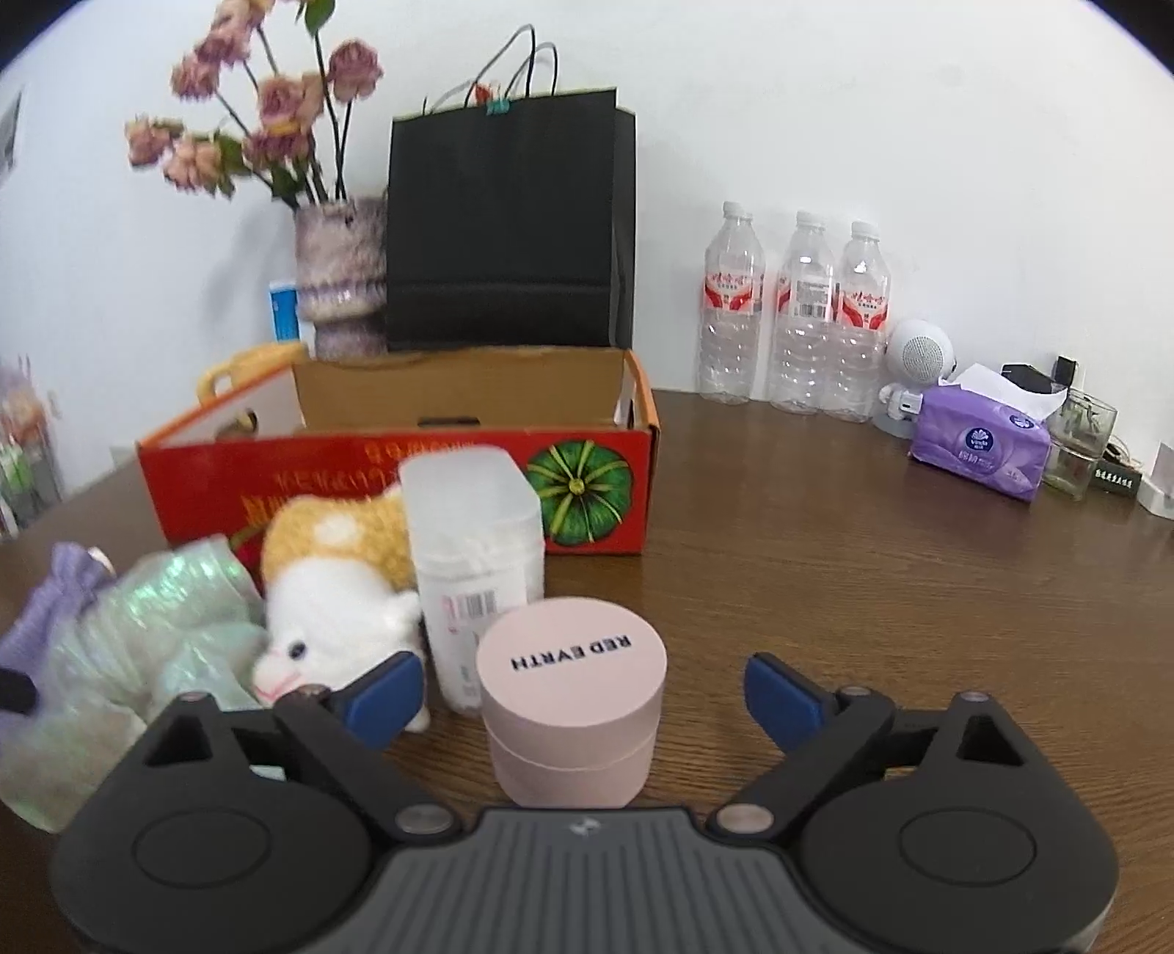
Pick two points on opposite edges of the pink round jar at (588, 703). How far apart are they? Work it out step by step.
True size ≈ 4.9 cm
Edge pixels: (482, 703), (661, 703)
Apparent size = 661 - 482 = 179 px
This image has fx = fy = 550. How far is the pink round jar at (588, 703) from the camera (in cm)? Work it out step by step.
Distance from the camera = focal length × true size / apparent size = 550 × 4.9 / 179 = 15.1 cm
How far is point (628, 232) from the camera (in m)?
0.504
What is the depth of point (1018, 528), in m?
0.339
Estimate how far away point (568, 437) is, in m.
0.260
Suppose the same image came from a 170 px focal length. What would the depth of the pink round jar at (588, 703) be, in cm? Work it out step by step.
Distance from the camera = focal length × true size / apparent size = 170 × 4.9 / 179 = 4.7 cm
